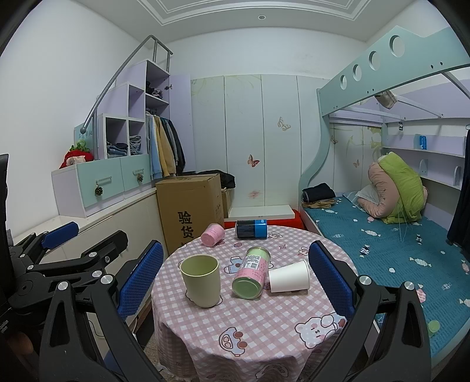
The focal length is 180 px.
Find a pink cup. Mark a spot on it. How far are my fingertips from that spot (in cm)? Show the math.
Where the fingertips would meet: pixel (236, 241), depth ≈ 12.9 cm
Pink cup: pixel (214, 232), depth ≈ 61.1 cm
Forward = object depth - fingertip depth = 61.1 - 12.9 = 48.2 cm
Right of the fingertips ≈ -7.0 cm
Down from the fingertips ≈ 10.5 cm
Total distance = √(forward² + right² + down²) = √(48.2² + (-7.0)² + 10.5²) = 49.8 cm
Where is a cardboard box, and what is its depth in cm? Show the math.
Position in the image: (227, 191)
Edges: (225, 218), (226, 189)
Span in the image = √((226 - 225)² + (218 - 189)²) = 29 px
Real span ≈ 27.4 cm
Distance from the camera = focal length · real span / span in the image = 180 · 27.4 / 29 = 170.1 cm
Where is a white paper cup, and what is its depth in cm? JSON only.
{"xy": [294, 276], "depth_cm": 34.7}
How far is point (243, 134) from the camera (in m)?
1.855
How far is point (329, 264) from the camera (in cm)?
8.2
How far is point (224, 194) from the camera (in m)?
1.682
